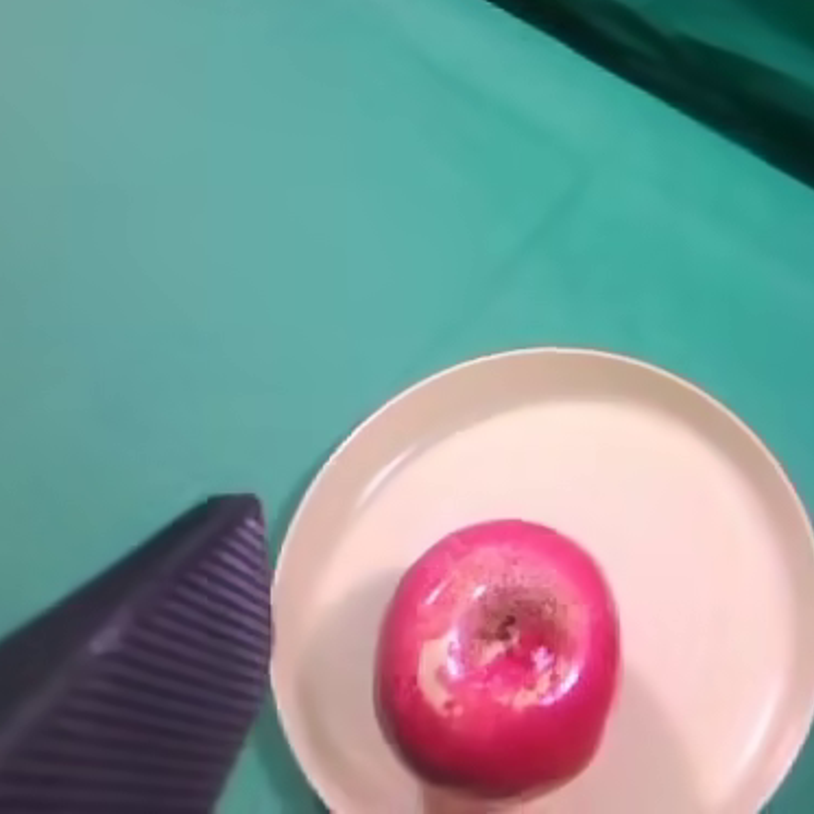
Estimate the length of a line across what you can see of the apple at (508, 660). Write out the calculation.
Real size ≈ 5.6 cm
Edges: (376, 660), (620, 660)
Apparent size = 620 − 376 = 244 px
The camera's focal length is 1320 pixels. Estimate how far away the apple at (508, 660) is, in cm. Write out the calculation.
Distance = focal length × real size / apparent size = 1320 × 5.6 / 244 = 30.3 cm
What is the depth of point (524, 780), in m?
0.30
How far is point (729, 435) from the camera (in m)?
0.38
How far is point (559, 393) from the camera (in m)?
0.39
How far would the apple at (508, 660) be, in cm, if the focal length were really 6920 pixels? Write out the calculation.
Distance = focal length × real size / apparent size = 6920 × 5.6 / 244 = 158.8 cm
